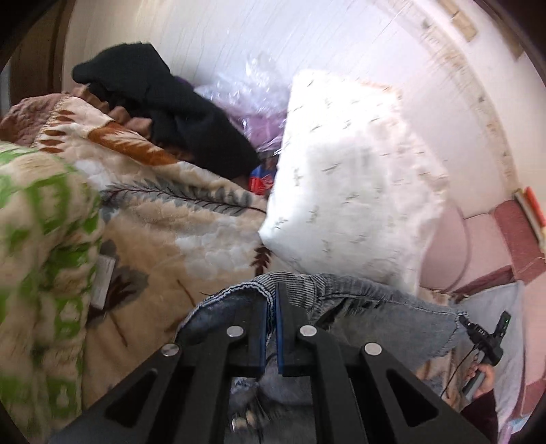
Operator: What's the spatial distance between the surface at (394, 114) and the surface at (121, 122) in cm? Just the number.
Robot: 47.5
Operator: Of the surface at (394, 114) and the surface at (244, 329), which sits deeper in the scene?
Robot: surface at (394, 114)
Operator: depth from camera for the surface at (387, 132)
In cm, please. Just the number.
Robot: 29.6
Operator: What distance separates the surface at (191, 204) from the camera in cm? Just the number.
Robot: 26.9
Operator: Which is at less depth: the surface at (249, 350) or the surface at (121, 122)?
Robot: surface at (249, 350)
